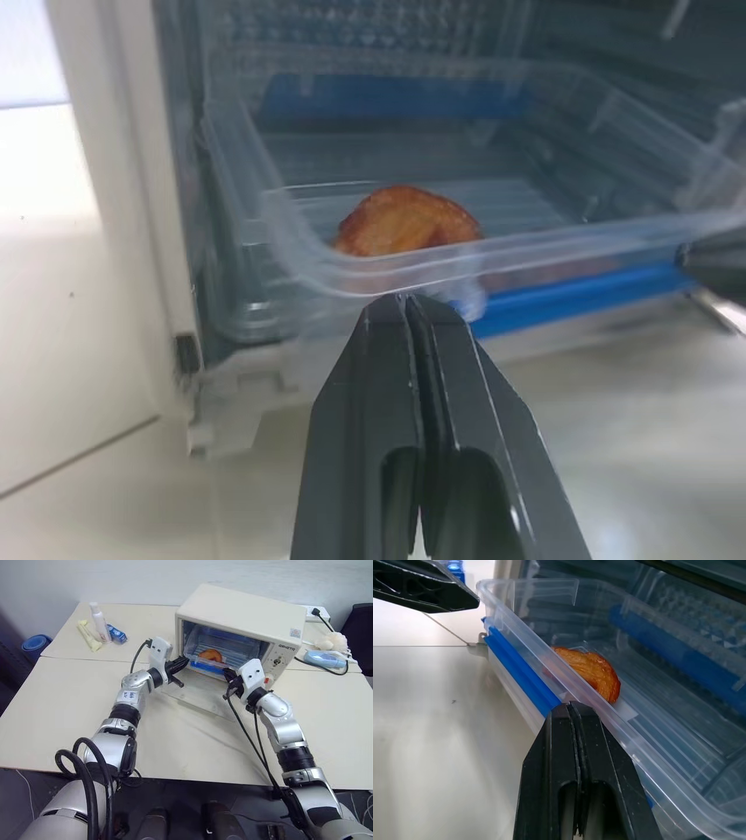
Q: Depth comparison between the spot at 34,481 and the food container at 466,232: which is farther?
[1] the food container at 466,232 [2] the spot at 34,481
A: 1
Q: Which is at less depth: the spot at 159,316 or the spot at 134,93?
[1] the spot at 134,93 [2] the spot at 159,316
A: 1
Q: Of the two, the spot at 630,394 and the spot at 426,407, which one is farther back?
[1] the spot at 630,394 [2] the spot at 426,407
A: 1
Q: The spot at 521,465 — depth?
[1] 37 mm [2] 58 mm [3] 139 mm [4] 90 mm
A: 2
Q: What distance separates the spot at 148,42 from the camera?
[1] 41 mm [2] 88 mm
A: 2
